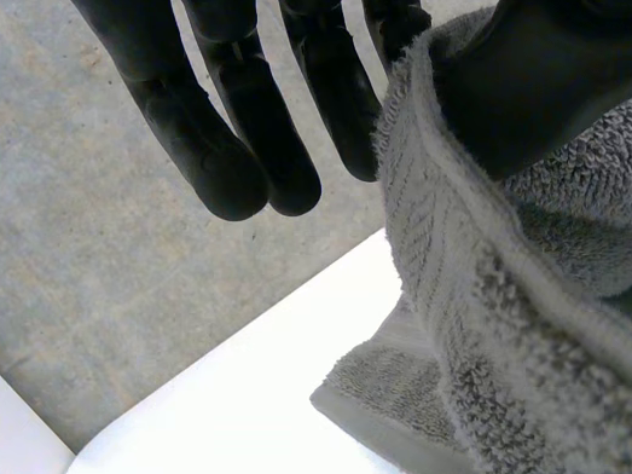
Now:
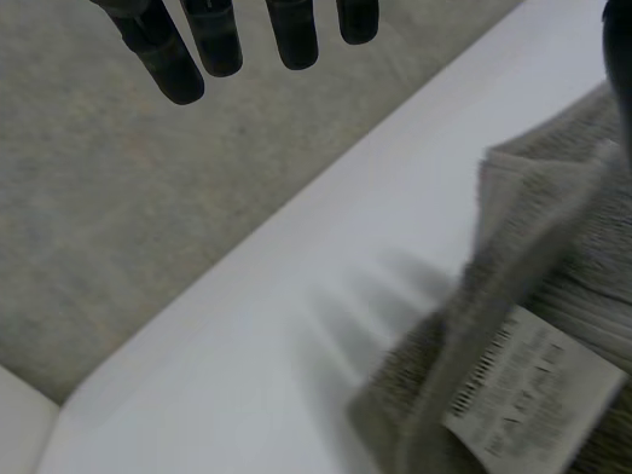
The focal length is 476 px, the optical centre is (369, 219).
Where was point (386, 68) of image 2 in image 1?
[379, 190]
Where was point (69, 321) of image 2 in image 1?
[95, 380]
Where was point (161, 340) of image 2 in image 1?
[163, 406]
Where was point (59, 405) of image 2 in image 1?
[74, 453]
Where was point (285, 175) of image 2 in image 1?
[286, 274]
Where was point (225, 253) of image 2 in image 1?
[229, 335]
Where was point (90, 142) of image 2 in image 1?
[133, 238]
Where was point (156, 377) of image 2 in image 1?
[152, 438]
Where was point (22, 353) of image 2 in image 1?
[54, 404]
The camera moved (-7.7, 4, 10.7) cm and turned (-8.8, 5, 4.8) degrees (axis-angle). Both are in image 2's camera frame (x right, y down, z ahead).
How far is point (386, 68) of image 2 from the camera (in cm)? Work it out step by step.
In image 1: (379, 190)
Lens distortion: small
Without the rotation = (379, 190) rotated by (8.8, -5, -4.8) degrees = (332, 116)
Disparity in x = 332 - 386 = -54 px
Pixels from centre = 332 - 369 = -37 px
Depth = (focal length * move right - pixels from centre * move ahead) / disparity = (476 * (-7.7) - (-37) * 10.7) / (-54) = (-3665.2 - (-395.9)) / (-54) = -3269.3 / (-54) = 60.5 cm
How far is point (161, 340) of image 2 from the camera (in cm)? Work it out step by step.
In image 1: (163, 406)
Lens distortion: small
Without the rotation = (163, 406) rotated by (8.8, -5, -4.8) degrees = (137, 349)
Disparity in x = 137 - 161 = -24 px
Pixels from centre = 137 - 369 = -232 px
Depth = (focal length * move right - pixels from centre * move ahead) / disparity = (476 * (-7.7) - (-232) * 10.7) / (-24) = (-3665.2 - (-2482.4)) / (-24) = -1182.8 / (-24) = 49.3 cm
